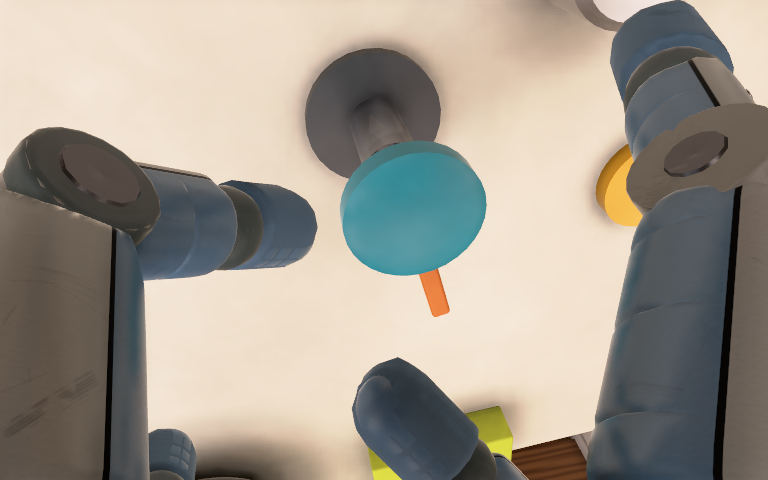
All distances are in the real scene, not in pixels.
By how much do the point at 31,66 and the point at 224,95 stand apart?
0.088 m

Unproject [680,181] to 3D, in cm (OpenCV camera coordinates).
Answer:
(4.2, -0.8, 7.3)

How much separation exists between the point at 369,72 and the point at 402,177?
99 millimetres

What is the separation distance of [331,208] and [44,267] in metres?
0.263

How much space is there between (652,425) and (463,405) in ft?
1.476

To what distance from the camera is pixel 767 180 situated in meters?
0.066

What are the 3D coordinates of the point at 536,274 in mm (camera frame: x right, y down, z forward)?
(117, 26, 394)

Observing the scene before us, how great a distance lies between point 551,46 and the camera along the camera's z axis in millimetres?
288

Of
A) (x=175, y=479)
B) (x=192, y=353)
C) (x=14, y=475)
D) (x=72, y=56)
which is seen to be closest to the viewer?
(x=14, y=475)

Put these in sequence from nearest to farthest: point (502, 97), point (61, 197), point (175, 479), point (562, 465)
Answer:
point (61, 197)
point (175, 479)
point (502, 97)
point (562, 465)

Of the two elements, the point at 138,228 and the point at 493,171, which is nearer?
the point at 138,228

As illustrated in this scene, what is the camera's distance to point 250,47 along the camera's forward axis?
10.17 inches

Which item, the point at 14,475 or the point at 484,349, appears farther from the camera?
the point at 484,349

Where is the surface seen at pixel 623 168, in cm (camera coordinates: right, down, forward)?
(15.5, -4.6, 33.3)

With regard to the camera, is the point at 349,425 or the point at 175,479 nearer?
the point at 175,479

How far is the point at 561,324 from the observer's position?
435 millimetres

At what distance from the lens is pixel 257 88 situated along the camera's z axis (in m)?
0.271

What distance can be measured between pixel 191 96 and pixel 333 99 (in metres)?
0.073

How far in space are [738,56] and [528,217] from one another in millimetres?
157

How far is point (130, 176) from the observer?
84 mm

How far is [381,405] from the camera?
0.376ft

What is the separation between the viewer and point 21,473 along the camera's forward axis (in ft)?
0.150

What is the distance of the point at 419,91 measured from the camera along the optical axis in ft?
0.920
